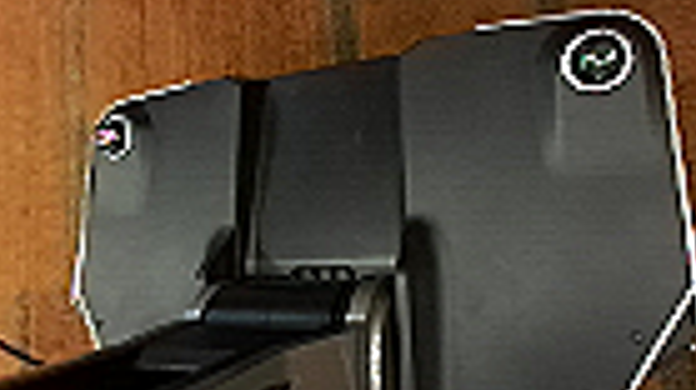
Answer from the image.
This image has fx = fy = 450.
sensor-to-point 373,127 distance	493 millimetres
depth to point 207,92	544 millimetres
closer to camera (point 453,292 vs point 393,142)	Point 453,292
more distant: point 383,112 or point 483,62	Point 383,112
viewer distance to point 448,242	405 millimetres
